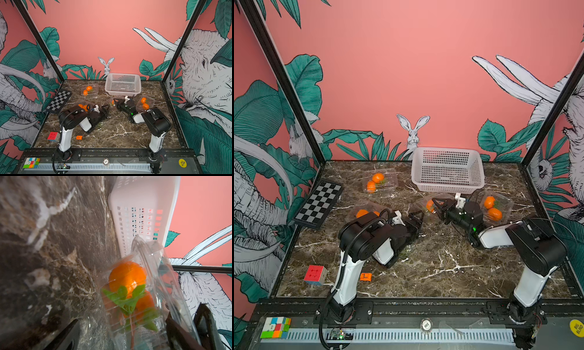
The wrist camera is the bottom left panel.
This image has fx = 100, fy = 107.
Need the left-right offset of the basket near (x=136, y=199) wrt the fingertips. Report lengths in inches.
The side offset from the fingertips to the basket near (x=136, y=199) works out to 1.0 in right.
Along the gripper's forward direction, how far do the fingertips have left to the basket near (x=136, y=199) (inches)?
The forward offset of the basket near (x=136, y=199) from the gripper's fingertips along the gripper's pointing direction is 5.5 in.
